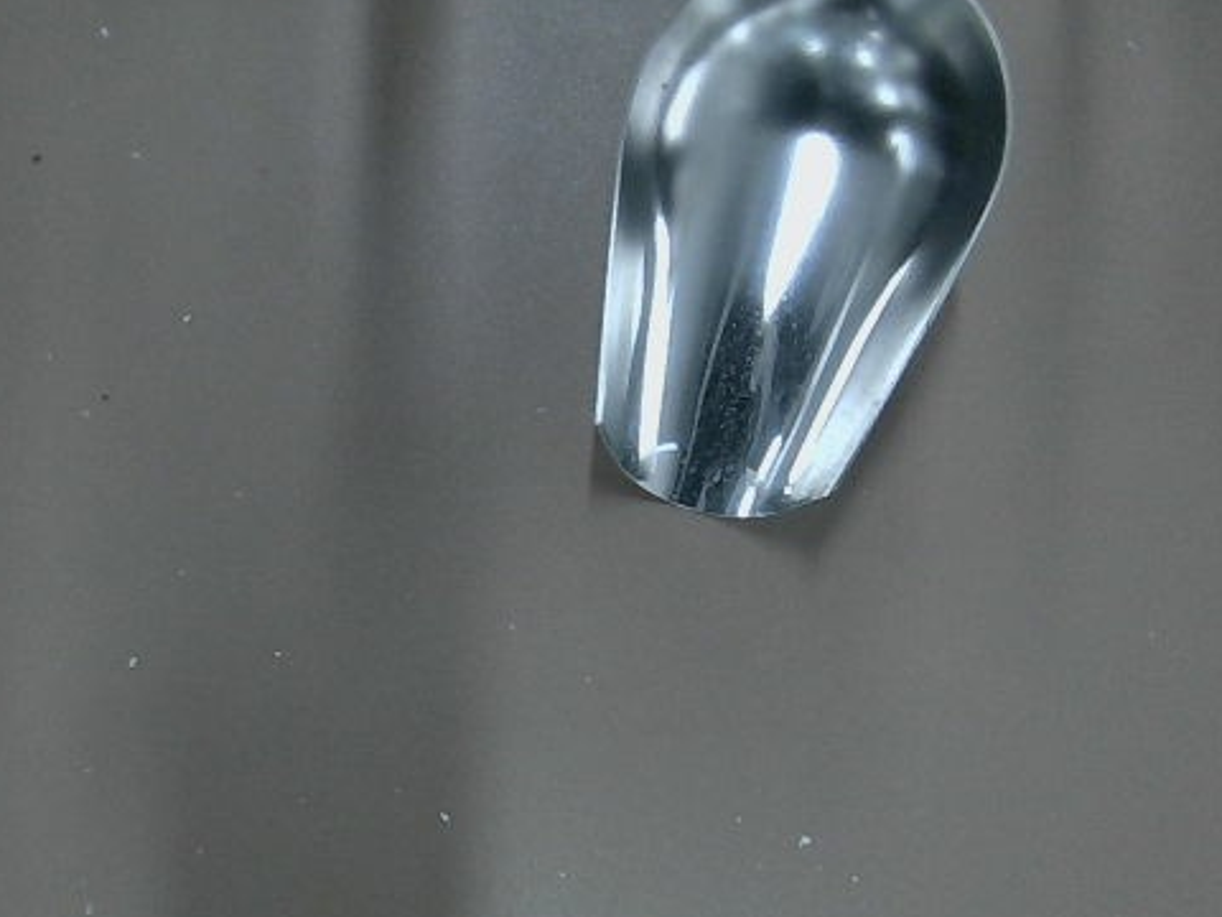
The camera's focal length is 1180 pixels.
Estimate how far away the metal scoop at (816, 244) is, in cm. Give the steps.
Real span ≈ 9.1 cm
Opposite edges: (614, 219), (960, 262)
Span in the image = sqrt((960 - 614)^2 + (262 - 219)^2) = 349 px
Depth = focal length * real span / span in the image = 1180 * 9.1 / 349 = 30.8 cm
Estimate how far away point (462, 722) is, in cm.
34.4
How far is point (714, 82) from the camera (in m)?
0.32
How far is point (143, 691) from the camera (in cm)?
35.0
